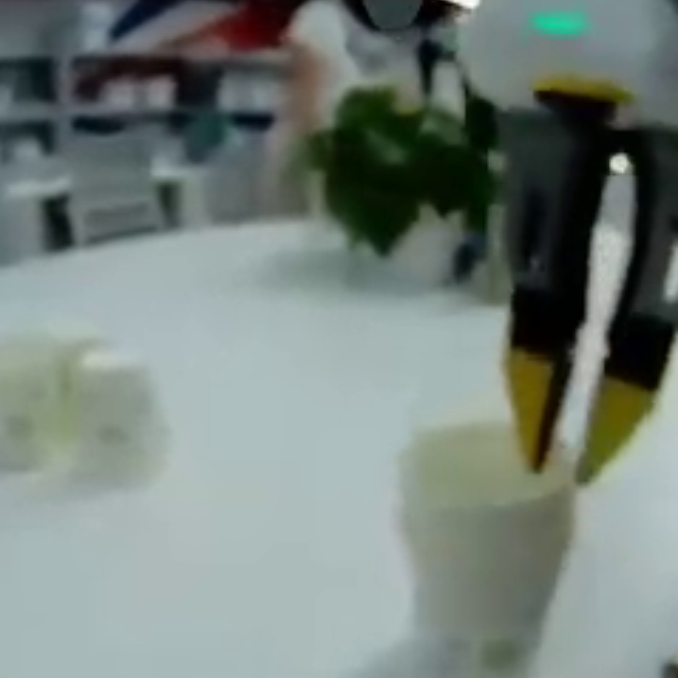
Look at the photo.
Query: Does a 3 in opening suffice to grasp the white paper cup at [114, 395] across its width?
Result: yes
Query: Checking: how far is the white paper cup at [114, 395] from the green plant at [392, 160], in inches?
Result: 21.2 in
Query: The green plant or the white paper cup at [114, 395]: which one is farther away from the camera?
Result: the green plant
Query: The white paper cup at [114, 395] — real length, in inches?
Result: 3.4 in
